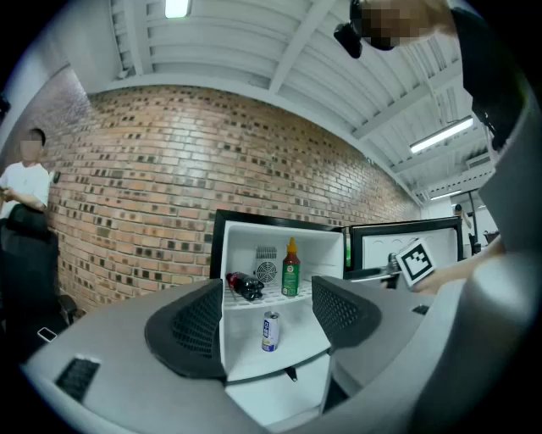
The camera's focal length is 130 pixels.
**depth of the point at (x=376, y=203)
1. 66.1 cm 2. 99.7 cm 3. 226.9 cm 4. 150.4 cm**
4.

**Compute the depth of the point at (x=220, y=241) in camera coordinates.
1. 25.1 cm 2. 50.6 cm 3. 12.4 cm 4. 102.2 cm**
1.

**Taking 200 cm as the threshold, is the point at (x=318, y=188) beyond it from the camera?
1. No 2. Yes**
1.

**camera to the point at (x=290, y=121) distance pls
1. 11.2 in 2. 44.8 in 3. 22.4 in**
2.

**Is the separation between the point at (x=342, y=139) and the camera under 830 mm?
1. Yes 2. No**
2.

